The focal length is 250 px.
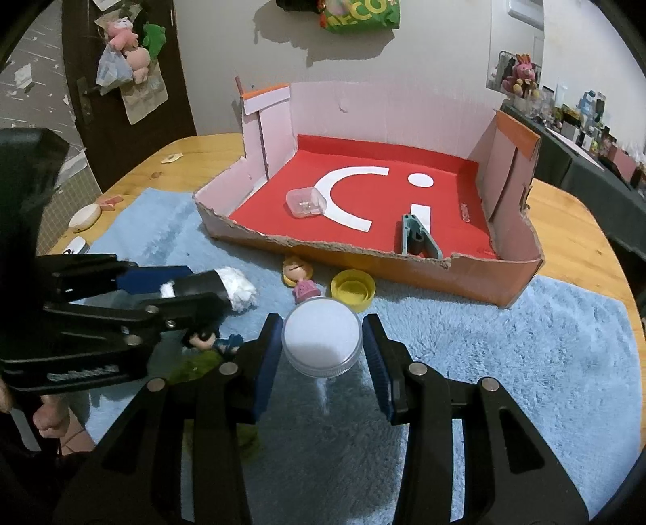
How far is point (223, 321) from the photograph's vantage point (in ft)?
0.53

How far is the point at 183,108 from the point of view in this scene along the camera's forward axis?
4.107 ft

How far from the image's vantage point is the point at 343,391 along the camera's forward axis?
5.00 inches

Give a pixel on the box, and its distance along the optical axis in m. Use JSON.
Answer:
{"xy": [404, 259], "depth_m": 0.130}

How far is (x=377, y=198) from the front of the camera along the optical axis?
25.3 cm

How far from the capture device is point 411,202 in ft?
0.81

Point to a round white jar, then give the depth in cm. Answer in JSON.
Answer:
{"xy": [322, 341], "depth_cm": 10.7}

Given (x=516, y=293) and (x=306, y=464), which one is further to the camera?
(x=516, y=293)

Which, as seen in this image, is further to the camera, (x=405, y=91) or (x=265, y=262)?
(x=405, y=91)

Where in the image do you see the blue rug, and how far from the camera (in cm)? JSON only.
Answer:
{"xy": [505, 343], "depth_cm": 13.2}

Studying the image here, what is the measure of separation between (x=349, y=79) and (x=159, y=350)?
1.28 metres

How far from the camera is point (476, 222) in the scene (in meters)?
0.22

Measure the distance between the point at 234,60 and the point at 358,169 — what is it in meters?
1.35

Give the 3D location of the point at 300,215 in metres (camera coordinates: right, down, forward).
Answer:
(-0.019, -0.039, 0.224)

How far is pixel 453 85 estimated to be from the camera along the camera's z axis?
0.82 metres

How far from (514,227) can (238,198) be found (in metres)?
0.27

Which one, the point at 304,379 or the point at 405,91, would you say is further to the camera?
the point at 405,91

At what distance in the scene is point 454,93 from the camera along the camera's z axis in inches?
33.47

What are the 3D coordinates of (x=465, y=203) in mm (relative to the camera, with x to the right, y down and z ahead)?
(161, -60, 240)

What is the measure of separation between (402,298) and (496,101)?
4.109 feet
